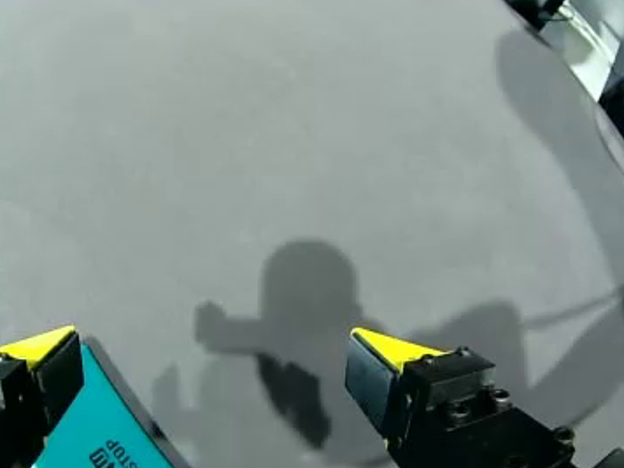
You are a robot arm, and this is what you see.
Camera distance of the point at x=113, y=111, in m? 0.300
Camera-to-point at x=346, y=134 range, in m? 0.315
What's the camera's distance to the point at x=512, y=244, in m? 0.312
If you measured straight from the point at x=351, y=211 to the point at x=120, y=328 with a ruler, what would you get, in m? 0.212
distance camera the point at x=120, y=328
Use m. 0.266
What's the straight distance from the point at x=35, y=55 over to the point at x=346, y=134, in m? 0.363
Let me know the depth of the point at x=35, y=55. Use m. 0.303
